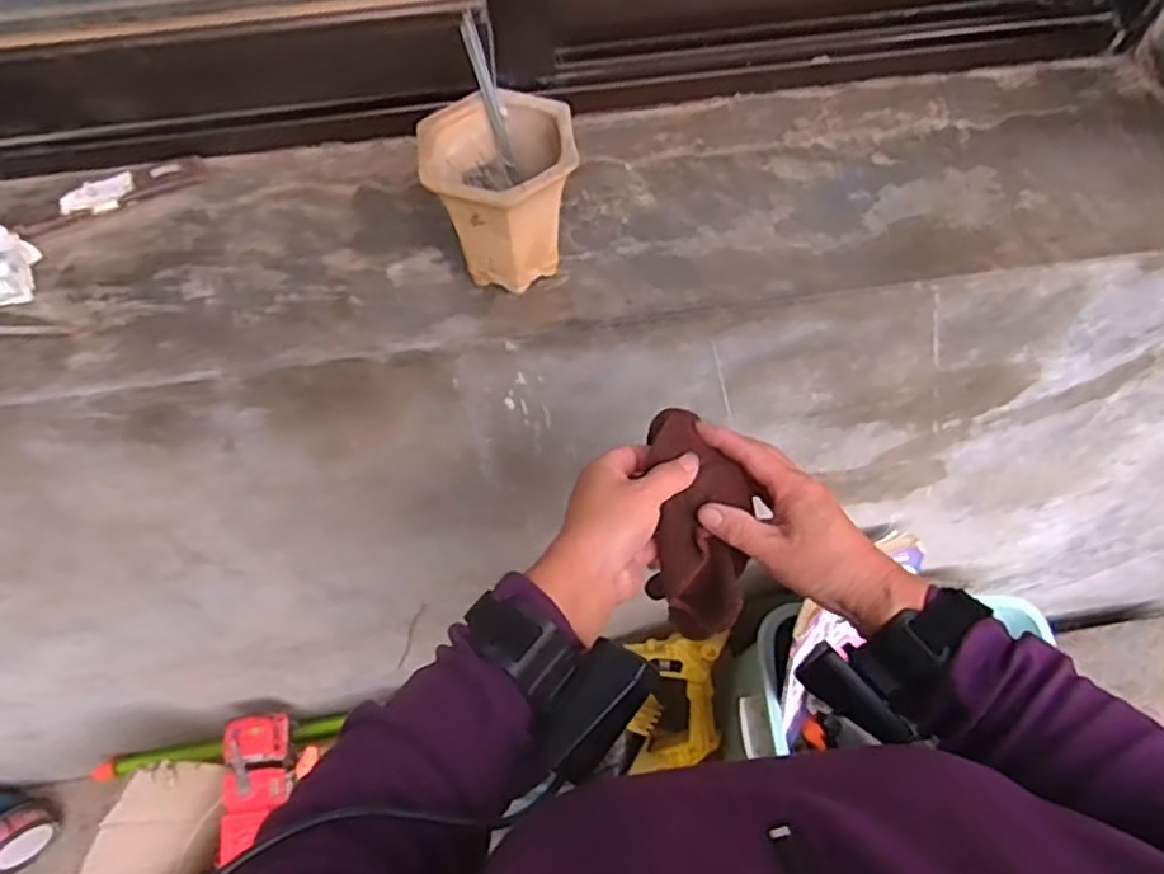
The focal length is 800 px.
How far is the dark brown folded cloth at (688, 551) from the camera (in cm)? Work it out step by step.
Endpoints: (693, 413), (696, 640)
Real span: about 14.3 cm
Apparent span = sqrt((696 - 693)^2 + (640 - 413)^2) = 227 px
Distance from the camera = focal length * real span / apparent span = 800 * 14.3 / 227 = 50.4 cm
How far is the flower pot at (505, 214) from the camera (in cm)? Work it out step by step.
Endpoints: (506, 90), (506, 292)
Real span: about 13.0 cm
Apparent span = 292 - 90 = 202 px
Distance from the camera = focal length * real span / apparent span = 800 * 13.0 / 202 = 51.5 cm
